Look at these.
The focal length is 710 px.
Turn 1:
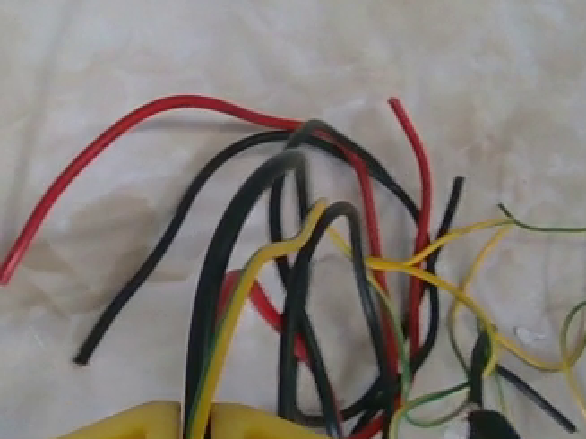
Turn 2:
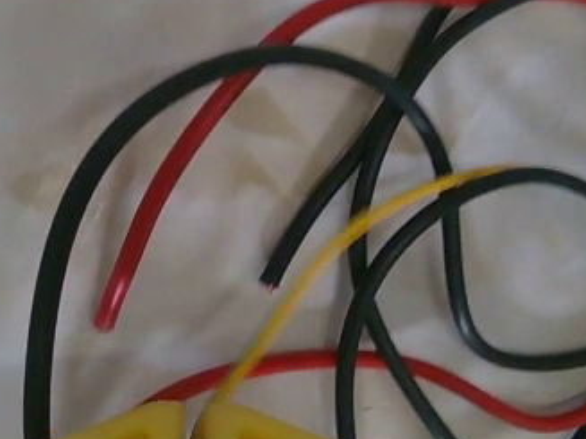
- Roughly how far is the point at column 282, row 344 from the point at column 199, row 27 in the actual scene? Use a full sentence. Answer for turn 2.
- distance from the point at column 282, row 344 to the point at column 199, row 27 is roughly 5.5 cm
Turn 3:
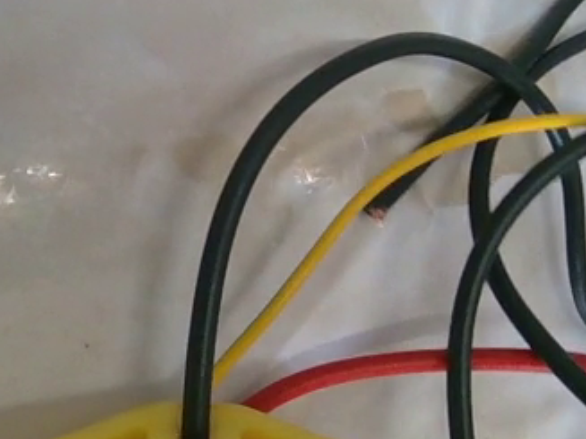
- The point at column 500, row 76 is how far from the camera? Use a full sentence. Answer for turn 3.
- The distance between the lens and the point at column 500, row 76 is 11.5 cm.
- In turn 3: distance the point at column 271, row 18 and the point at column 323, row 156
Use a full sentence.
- Going straight from the point at column 271, row 18 to the point at column 323, row 156 covers 2.2 cm.
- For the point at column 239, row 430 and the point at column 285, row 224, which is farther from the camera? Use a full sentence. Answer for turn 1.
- Between the point at column 239, row 430 and the point at column 285, row 224, the one lying at greater depth is the point at column 285, row 224.
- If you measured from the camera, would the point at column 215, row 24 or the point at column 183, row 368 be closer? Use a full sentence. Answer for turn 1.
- Of the point at column 183, row 368 and the point at column 215, row 24, the one nearer the lens is the point at column 183, row 368.
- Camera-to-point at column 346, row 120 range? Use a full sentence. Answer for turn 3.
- The point at column 346, row 120 is at a depth of 10.8 cm.
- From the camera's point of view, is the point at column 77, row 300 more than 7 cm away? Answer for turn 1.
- yes
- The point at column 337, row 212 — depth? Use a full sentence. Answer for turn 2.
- The distance between the lens and the point at column 337, row 212 is 12.6 cm.
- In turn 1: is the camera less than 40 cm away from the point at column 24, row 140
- yes
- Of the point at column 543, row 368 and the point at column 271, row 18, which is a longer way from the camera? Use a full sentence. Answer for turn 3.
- Comparing the point at column 543, row 368 with the point at column 271, row 18, the object at greater depth is the point at column 543, row 368.
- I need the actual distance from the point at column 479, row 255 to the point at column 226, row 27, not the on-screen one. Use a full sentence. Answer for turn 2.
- The 3D distance between the point at column 479, row 255 and the point at column 226, row 27 comes to 6.5 cm.
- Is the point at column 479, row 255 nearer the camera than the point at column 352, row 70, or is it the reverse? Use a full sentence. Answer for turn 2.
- The nearer to the camera, of the point at column 479, row 255 and the point at column 352, row 70, is the point at column 352, row 70.
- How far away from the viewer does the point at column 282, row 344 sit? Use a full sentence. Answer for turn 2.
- The depth of the point at column 282, row 344 is 12.3 cm.
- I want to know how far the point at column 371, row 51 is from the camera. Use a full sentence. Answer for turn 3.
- From where the picture was taken, the point at column 371, row 51 is about 10.2 cm away.
